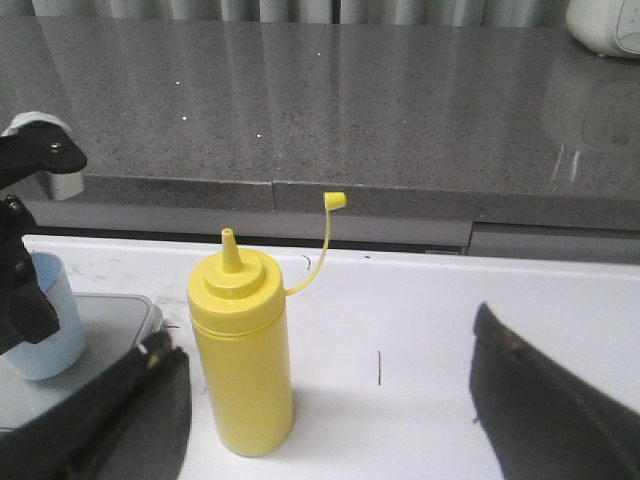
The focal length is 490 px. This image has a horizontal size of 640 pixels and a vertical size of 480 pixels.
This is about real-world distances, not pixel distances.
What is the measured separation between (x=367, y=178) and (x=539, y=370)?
0.455 meters

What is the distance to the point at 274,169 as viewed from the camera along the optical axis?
1.815 feet

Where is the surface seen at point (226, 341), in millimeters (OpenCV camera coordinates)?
(-55, 68, 298)

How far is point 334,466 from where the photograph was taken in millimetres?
380

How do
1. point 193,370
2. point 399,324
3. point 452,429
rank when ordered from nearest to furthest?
point 452,429 → point 193,370 → point 399,324

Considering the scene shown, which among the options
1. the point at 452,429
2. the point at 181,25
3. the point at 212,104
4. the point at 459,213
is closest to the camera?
the point at 452,429

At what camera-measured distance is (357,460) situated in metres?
0.384

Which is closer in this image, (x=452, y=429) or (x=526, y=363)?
(x=526, y=363)

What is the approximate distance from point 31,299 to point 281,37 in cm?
76.6

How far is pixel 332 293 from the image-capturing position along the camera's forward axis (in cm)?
52.8

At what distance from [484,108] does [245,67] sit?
0.387 metres

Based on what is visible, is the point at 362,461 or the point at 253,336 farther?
the point at 362,461

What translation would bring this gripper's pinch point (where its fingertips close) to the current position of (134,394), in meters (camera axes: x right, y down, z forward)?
(-0.035, -0.003, -0.029)

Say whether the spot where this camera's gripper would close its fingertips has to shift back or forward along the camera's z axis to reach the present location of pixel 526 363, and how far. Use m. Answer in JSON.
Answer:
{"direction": "back", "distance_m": 0.026}

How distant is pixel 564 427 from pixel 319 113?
62.6 centimetres

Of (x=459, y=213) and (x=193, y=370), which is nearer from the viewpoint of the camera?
(x=193, y=370)

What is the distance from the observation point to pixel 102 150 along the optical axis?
0.589m

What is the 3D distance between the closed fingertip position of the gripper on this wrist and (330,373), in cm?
34.6

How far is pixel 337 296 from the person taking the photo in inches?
20.65

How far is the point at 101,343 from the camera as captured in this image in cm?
42.3

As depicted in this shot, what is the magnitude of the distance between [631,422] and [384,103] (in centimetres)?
66.1

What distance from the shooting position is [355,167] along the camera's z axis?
55.6 centimetres

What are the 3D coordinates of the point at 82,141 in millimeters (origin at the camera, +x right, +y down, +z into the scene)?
(-287, -106, 608)

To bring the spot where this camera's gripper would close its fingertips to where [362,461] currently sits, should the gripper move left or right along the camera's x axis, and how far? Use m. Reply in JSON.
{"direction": "right", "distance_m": 0.032}

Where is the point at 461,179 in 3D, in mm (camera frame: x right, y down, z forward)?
(156, -53, 533)

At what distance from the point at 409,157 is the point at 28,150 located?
15.94 inches

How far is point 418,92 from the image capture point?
2.391 feet
